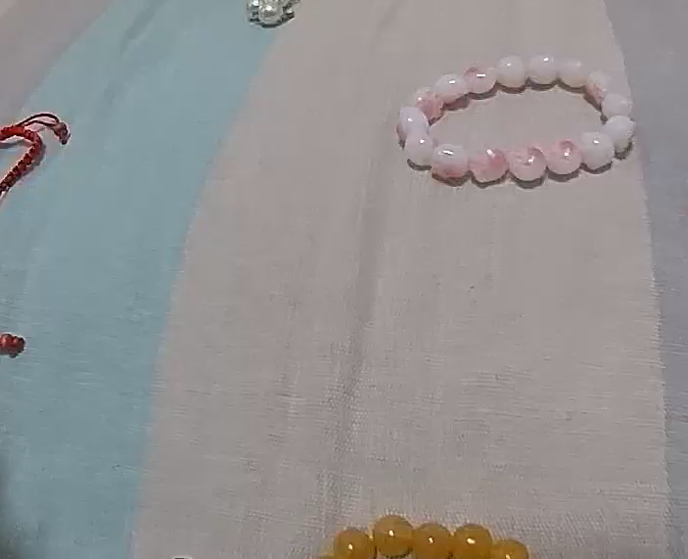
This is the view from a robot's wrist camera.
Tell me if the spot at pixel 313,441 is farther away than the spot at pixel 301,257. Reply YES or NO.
NO.
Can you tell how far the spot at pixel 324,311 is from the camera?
0.17m.
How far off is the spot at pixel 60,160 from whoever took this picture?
0.25m.
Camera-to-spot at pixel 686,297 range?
0.15m.
